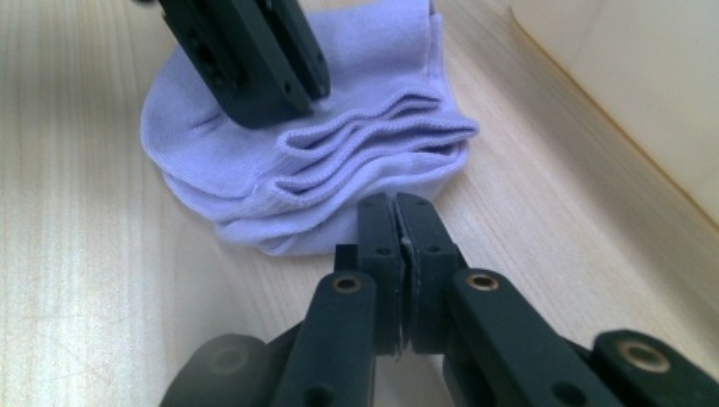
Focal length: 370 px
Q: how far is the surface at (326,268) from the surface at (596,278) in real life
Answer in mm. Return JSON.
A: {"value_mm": 78}
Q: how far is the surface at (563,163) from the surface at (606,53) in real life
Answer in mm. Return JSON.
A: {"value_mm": 37}
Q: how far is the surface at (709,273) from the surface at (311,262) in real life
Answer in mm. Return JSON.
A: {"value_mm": 114}
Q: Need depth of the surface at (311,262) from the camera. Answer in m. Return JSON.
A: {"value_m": 0.113}
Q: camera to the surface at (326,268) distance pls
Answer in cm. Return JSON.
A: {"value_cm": 11.2}
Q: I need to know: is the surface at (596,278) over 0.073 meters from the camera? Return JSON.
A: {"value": true}
